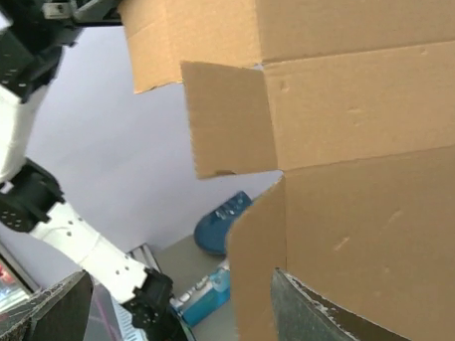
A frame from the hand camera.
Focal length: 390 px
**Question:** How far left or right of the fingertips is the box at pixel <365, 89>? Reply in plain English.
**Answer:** The lateral shift required before the jaws line up with the box at pixel <365, 89> is 0.098 meters right.

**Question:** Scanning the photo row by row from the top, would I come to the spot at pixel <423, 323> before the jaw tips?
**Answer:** No.

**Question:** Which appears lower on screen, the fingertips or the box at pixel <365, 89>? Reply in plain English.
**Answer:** In the photo, the fingertips appear lower than the box at pixel <365, 89>.

